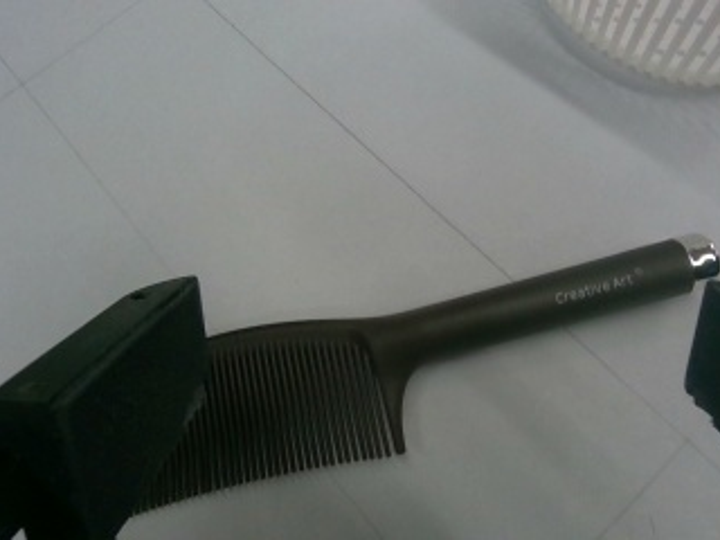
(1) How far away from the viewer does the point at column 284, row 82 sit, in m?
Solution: 0.221 m.
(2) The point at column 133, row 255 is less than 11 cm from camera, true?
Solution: No.
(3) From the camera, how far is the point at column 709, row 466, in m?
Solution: 0.144 m.
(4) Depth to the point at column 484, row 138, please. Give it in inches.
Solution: 7.7 in.
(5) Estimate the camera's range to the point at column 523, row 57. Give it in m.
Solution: 0.204 m.
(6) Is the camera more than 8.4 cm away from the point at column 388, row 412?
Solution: Yes.
